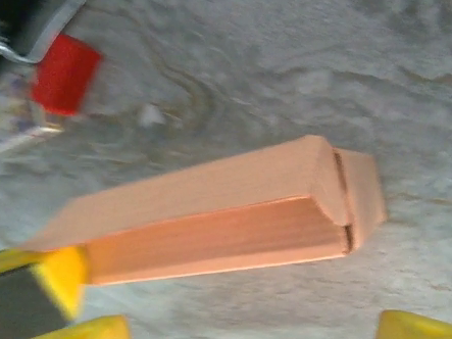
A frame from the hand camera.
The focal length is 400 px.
Is a left pan the correct fix for the red block located at (67, 68) being off-centre?
Options: no | yes
Answer:
yes
Hit the paper box located at (325, 202) sideways toward the nearest side edge of the frame. Which way is that, left or right?
Options: left | right
Answer:
right
Tapping the paper box located at (325, 202) on its right edge sends it which way, away from the centre or toward the centre of the image?
Options: toward the centre | away from the centre
Answer:
toward the centre
